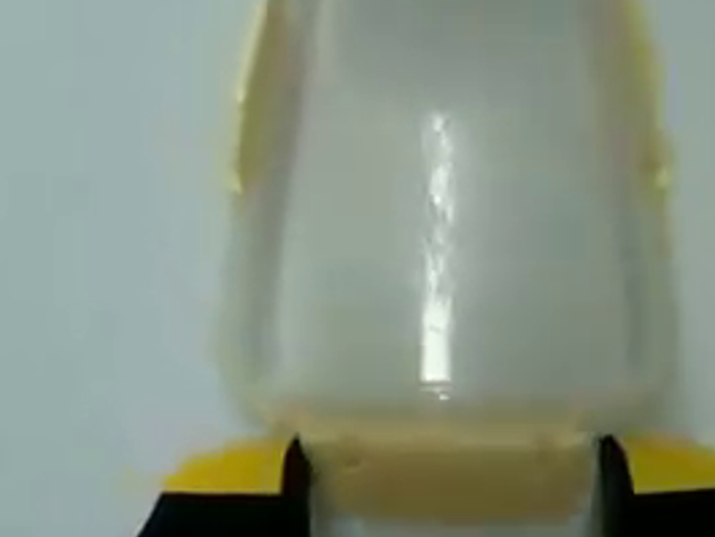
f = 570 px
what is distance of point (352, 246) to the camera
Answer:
14.8 centimeters.
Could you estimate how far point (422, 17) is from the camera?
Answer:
16.6 centimeters.
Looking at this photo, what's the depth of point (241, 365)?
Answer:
14.5 centimeters.
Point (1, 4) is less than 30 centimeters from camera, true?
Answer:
Yes.
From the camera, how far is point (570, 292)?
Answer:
13.6 centimeters.
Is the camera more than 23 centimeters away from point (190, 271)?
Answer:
No.
